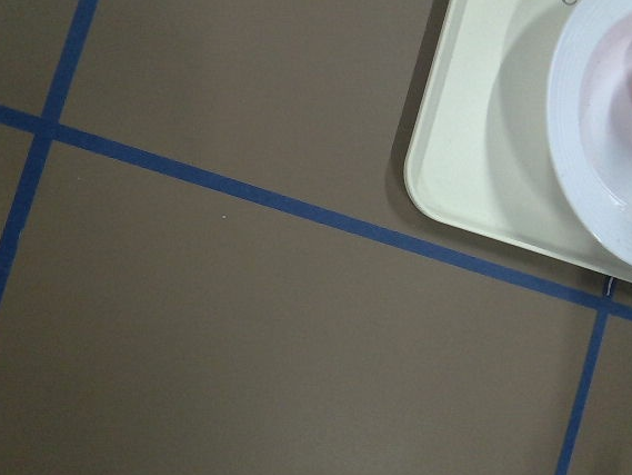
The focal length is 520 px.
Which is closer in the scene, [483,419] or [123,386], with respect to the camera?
[123,386]

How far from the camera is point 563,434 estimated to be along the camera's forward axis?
1.242 feet

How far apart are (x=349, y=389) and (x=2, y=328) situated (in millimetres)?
214

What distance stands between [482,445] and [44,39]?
1.265 feet

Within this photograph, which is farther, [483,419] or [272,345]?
[483,419]

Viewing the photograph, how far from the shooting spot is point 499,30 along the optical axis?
0.365 metres

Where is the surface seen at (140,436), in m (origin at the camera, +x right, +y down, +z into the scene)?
(-0.106, 0.121, 0.313)

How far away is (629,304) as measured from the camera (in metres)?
0.394

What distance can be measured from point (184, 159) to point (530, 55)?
255mm

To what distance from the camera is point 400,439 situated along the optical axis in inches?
13.81

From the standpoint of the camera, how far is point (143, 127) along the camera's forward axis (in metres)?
0.313

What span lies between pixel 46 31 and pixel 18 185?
92mm

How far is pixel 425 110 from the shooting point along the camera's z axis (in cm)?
34.2

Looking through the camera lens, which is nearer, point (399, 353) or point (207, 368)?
point (207, 368)

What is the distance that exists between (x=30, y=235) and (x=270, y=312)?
14.9cm

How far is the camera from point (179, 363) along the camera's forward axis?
319mm

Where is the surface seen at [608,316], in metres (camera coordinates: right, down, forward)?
(0.219, 0.059, 0.389)

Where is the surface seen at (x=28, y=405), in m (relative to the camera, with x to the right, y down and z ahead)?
(-0.167, 0.098, 0.298)

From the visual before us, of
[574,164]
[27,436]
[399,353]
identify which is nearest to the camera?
[27,436]

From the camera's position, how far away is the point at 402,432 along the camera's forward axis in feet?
1.152

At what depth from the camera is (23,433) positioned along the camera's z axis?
29.8 centimetres

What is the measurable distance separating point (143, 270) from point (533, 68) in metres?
0.303

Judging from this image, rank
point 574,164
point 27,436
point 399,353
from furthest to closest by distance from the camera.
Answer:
point 574,164 → point 399,353 → point 27,436
